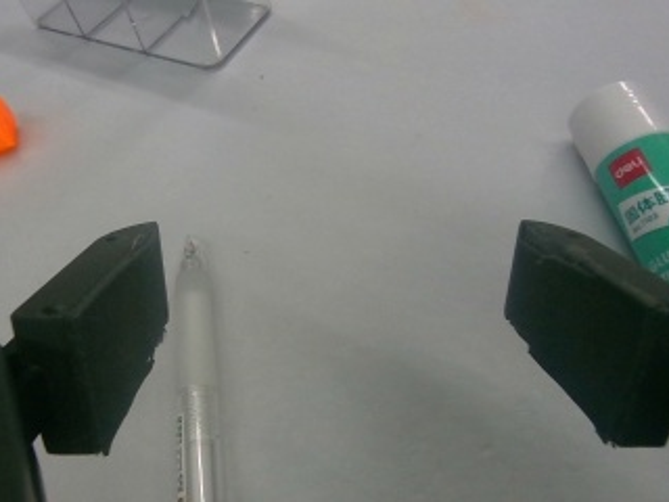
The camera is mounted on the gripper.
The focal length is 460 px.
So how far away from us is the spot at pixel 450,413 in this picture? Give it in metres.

Around 0.127 metres

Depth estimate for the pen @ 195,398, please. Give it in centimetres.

Around 12.2 centimetres

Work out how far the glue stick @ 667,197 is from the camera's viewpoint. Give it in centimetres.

Around 13.6 centimetres

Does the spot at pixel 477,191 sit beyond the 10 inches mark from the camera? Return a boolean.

False

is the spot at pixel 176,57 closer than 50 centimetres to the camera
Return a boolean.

True

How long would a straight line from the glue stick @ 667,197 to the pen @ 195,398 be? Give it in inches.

Around 5.7 inches

